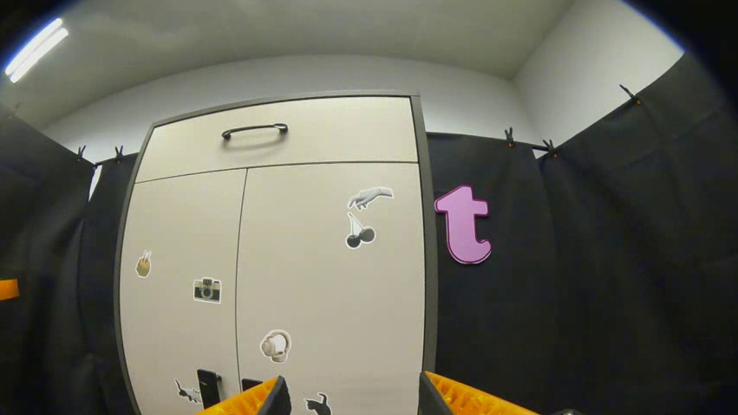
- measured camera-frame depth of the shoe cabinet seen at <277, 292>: 12.4 in
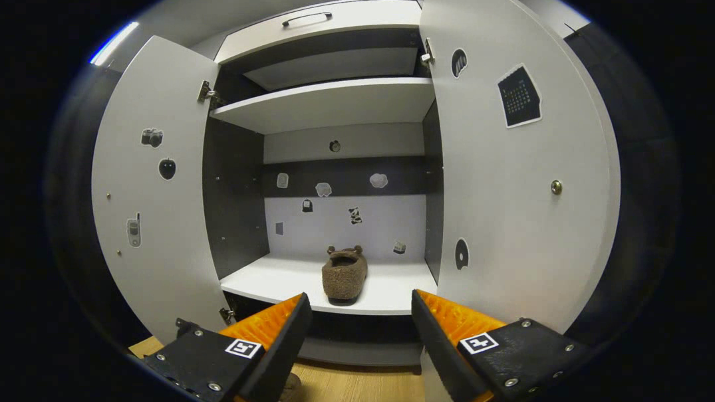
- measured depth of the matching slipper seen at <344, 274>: 15.1 in
